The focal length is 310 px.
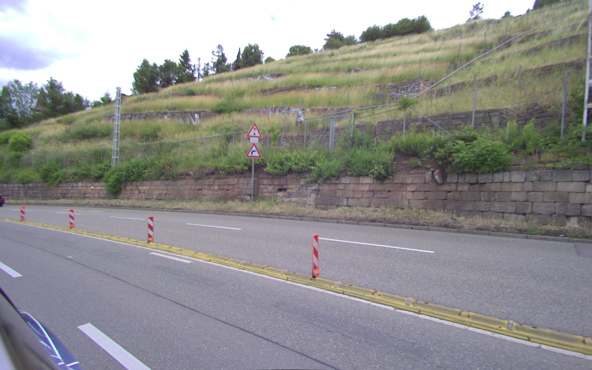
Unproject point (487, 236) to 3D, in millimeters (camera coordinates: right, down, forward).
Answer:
(5269, 1379, 8244)

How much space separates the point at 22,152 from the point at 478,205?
42612 millimetres

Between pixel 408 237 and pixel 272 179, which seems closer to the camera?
pixel 408 237

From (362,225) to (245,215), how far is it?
19.3 feet

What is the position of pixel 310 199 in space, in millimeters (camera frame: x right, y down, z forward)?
(816, 681, 13404)

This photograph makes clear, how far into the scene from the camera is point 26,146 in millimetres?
34371

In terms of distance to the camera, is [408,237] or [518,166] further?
[518,166]

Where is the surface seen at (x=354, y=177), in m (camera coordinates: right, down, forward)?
(2.49, -0.25, 12.22)

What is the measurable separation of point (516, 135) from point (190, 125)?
28948 millimetres

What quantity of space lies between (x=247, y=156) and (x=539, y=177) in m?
11.3

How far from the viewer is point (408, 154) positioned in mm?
11563

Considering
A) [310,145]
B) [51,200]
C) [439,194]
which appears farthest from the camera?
[51,200]

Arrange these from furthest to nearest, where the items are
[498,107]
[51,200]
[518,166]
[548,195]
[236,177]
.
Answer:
1. [51,200]
2. [236,177]
3. [498,107]
4. [518,166]
5. [548,195]

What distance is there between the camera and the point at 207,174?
1789 cm

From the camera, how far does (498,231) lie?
839 centimetres

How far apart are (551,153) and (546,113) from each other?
265 centimetres

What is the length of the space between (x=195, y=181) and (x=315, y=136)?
7532 mm

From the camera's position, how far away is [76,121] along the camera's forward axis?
1833 inches

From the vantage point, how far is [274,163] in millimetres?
15423

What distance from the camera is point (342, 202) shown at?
1237 centimetres

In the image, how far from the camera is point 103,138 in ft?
106

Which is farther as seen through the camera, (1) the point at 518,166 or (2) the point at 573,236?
(1) the point at 518,166

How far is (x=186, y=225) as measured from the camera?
11.8m
